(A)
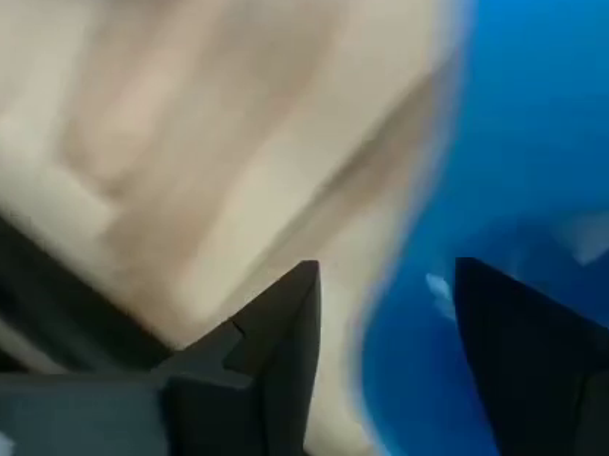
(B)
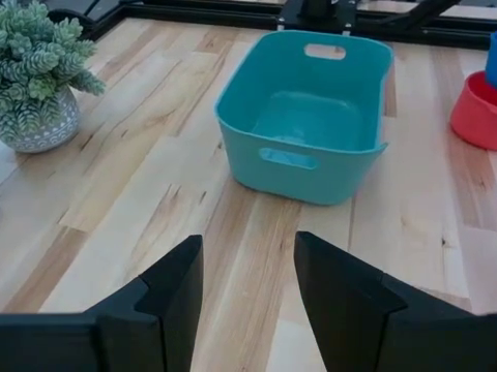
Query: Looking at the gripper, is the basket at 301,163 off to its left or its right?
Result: right
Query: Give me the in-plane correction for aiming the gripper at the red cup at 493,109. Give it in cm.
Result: right 25.9, then up 1.9
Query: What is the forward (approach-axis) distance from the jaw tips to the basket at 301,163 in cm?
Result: 18.0
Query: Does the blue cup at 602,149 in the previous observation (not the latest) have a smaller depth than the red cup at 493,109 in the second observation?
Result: Yep
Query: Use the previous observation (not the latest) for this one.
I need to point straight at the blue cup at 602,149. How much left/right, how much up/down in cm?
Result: right 5.4, then up 2.7
